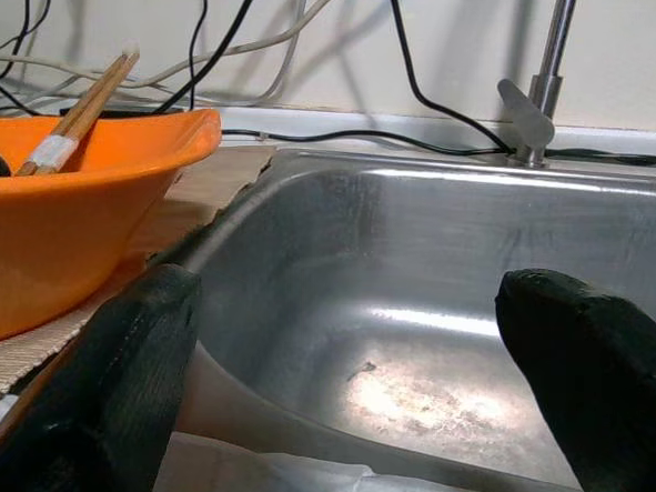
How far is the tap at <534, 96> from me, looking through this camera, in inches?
The tap at <534, 96> sits about 17.6 in away.

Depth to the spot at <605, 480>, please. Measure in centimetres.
Estimated at 7.1 cm.

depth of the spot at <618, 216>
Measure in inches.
It's about 16.9 in away.

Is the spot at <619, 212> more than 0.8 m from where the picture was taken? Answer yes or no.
no

